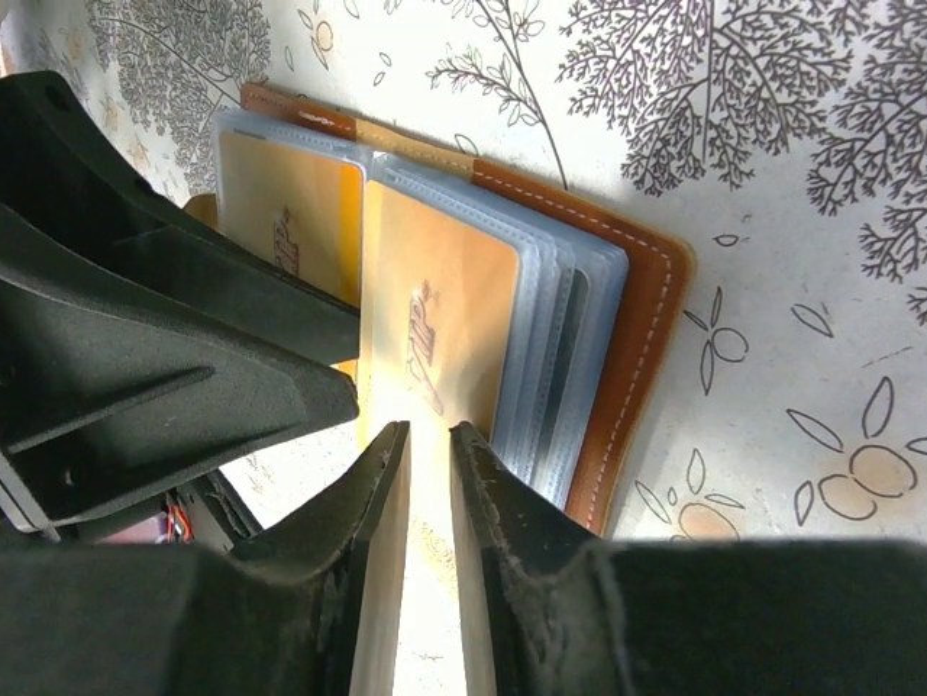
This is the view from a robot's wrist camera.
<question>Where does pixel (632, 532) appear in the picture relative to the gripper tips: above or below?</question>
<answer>below</answer>
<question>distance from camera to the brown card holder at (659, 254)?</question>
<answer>0.117 meters</answer>
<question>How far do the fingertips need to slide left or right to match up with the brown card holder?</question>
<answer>0.043 meters to the right</answer>
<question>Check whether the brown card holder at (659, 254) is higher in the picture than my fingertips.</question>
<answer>yes</answer>
